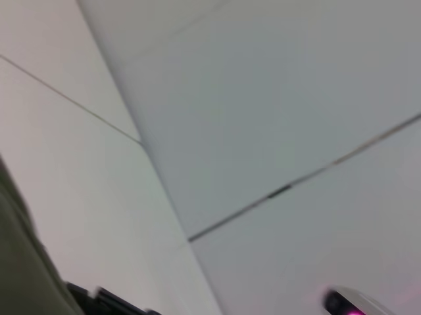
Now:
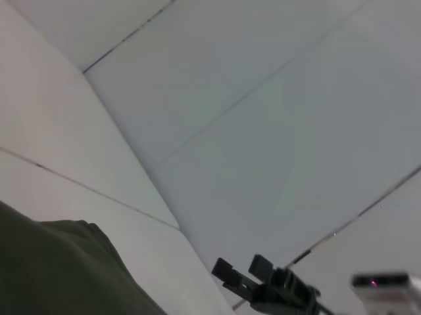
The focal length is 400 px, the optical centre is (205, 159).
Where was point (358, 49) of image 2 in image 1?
out of view
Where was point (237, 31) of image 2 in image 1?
out of view
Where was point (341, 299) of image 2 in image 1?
[317, 246]
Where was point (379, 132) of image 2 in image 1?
[403, 53]
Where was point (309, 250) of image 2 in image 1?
[289, 185]
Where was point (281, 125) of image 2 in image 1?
[283, 30]
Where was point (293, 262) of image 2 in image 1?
[267, 197]
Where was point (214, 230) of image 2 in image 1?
[182, 148]
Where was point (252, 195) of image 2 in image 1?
[233, 113]
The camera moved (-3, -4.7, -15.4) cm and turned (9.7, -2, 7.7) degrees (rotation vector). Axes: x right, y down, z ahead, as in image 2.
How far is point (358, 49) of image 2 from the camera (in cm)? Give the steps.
Same point in image 1: out of view, so can't triangulate
Estimated depth ~ 86.8 cm
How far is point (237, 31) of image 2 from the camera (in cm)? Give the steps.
Same point in image 1: out of view, so can't triangulate
Estimated depth ~ 98.9 cm
